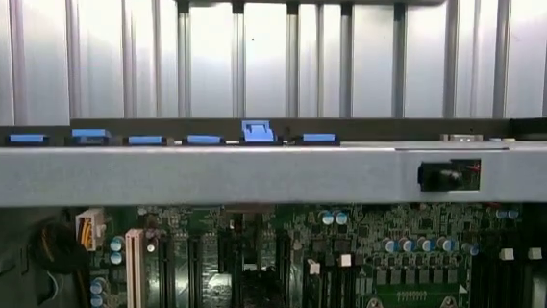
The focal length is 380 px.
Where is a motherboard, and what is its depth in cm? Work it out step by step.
Position in the image: (391, 265)
Edges: (90, 271), (470, 279)
Apparent span = √((470 − 90)² + (279 − 271)²) = 380 px
Actual span ≈ 27.3 cm
Depth = focal length × actual span / apparent span = 380 × 27.3 / 380 = 27.3 cm
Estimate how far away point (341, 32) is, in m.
0.277
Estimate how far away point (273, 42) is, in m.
0.274
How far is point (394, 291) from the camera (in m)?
0.271
